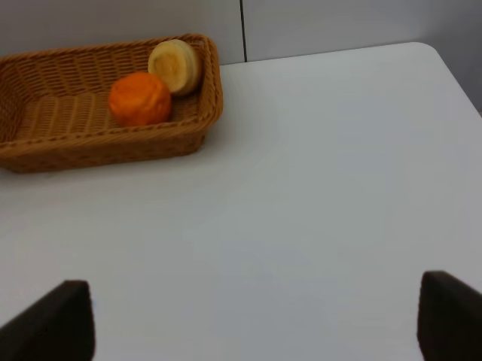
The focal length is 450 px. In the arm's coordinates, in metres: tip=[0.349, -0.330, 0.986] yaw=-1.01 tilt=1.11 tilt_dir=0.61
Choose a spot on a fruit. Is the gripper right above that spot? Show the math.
Fruit: pixel (139, 98)
Spot straight below the gripper: below the picture
Offset right in the picture ≈ -0.140 m
Offset up in the picture ≈ 0.365 m
Picture right, in the arm's axes = (cos(yaw), sin(yaw)) = (cos(-1.01), sin(-1.01)) = (0.532, -0.847)
Picture up, in the arm's axes = (-sin(yaw), cos(yaw)) = (0.847, 0.532)
Move = offset right × picture right + offset up × picture up = -0.140 × (0.532, -0.847) + 0.365 × (0.847, 0.532) = (0.235, 0.313) m
Goal = tip + move = (0.349, -0.330) + (0.235, 0.313) = (0.584, -0.017) m
Length of the move = √(0.235² + 0.313²) = 0.391 m
Lined up (within 0.02 m)? 0.391 ≥ 0.02, so no
